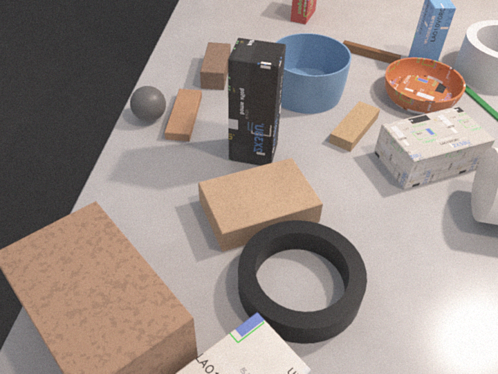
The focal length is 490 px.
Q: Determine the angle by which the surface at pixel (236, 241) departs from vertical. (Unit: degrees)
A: 0
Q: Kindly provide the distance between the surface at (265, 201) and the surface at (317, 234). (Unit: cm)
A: 6
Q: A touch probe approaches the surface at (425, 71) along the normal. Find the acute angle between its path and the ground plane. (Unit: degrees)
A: 24
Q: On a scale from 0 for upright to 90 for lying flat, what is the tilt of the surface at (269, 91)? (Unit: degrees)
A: 0
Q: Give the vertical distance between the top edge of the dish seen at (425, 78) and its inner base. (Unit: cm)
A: 2
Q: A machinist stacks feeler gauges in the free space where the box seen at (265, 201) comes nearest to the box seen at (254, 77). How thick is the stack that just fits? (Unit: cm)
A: 2
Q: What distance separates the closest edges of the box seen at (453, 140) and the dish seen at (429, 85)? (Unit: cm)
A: 3
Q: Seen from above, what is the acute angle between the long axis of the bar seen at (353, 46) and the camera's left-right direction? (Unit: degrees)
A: 27
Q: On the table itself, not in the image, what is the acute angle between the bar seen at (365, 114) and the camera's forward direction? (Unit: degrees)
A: 33
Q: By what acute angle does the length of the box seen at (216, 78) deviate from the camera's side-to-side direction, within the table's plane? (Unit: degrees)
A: 85
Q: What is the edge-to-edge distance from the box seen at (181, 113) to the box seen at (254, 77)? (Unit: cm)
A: 5
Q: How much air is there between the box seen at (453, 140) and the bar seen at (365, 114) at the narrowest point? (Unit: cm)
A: 2
